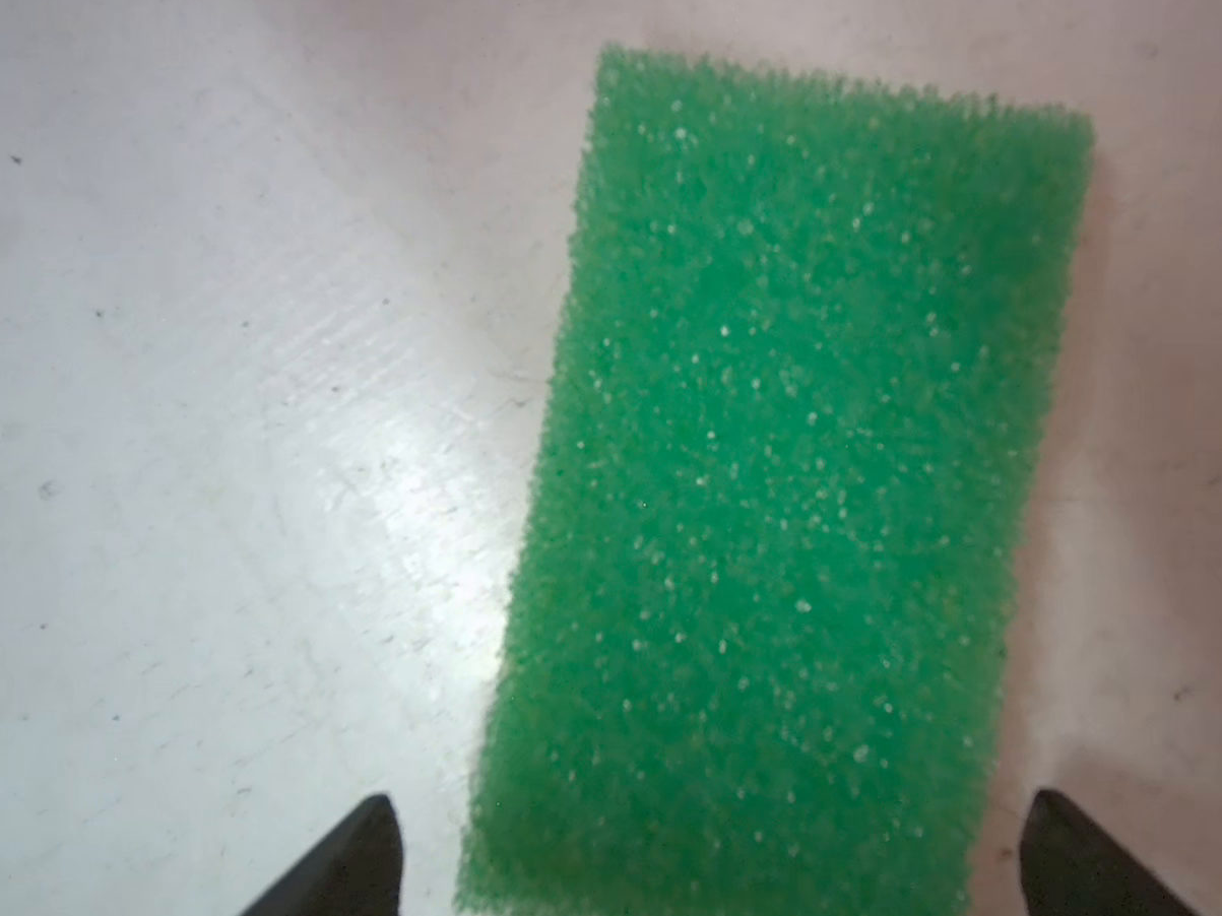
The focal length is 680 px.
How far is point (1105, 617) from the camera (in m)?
0.108
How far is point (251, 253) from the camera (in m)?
0.120
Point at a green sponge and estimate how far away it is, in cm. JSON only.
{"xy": [743, 741], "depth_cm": 10.9}
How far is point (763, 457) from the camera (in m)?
0.108
